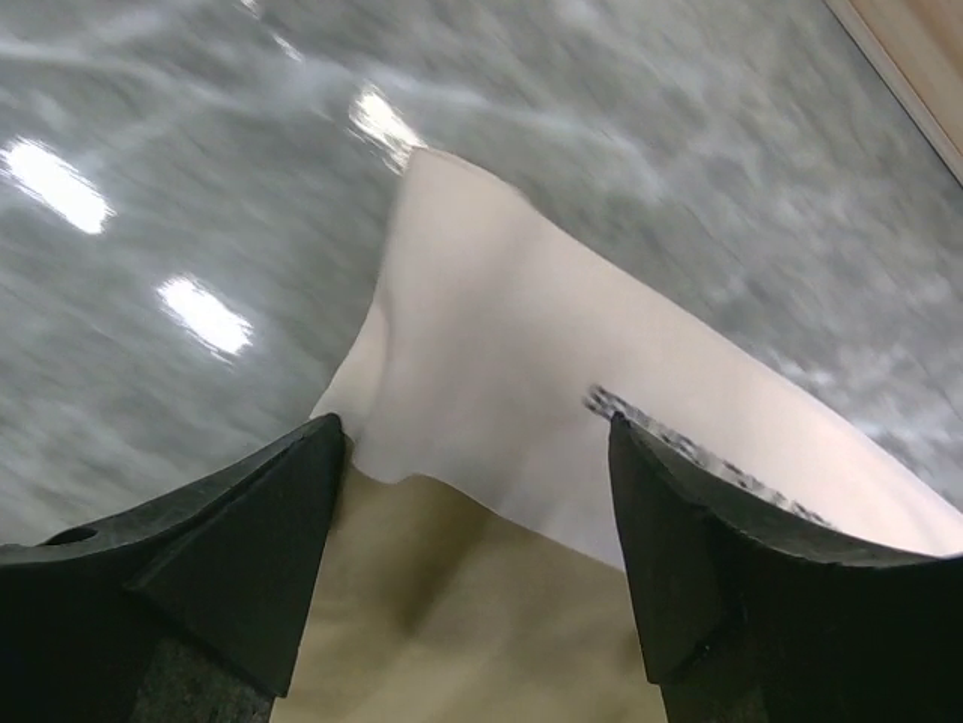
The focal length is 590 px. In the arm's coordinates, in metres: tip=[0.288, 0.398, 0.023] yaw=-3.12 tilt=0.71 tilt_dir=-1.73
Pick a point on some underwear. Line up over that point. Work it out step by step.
Underwear: pixel (497, 333)
Going straight down, the gripper lands at: (468, 422)
Gap right in the image ≈ 0.007 m
Gap up in the image ≈ 0.023 m
Image right, in the arm's axes = (cos(yaw), sin(yaw)) = (cos(-3.12), sin(-3.12)) = (-1.000, -0.022)
Image up, in the arm's axes = (-sin(yaw), cos(yaw)) = (0.022, -1.000)
Move = gap right * image right + gap up * image up = 0.007 * (-1.000, -0.022) + 0.023 * (0.022, -1.000) = (-0.006, -0.023) m
Goal = tip + move = (0.288, 0.398) + (-0.006, -0.023) = (0.282, 0.375) m
Distance to move = sqrt((-0.006)^2 + (-0.023)^2) = 0.024 m
Lined up before moving (within 0.02 m)? 0.024 >= 0.02, so no
